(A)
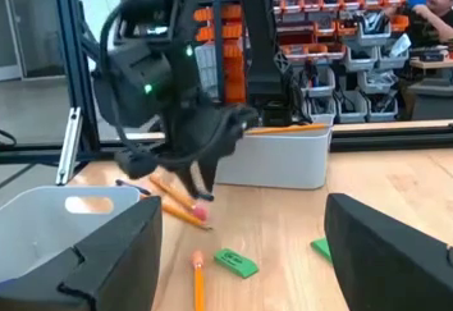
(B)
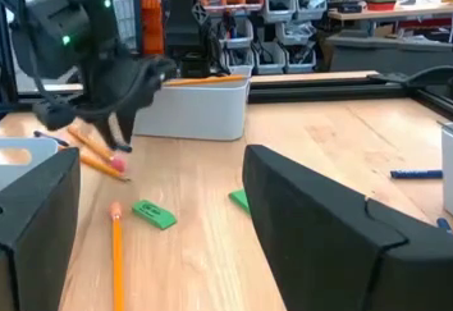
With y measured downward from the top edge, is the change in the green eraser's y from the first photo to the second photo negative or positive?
negative
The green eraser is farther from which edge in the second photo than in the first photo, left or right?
right
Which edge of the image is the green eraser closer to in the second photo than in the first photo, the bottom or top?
top
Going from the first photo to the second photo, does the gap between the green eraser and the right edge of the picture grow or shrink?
grow
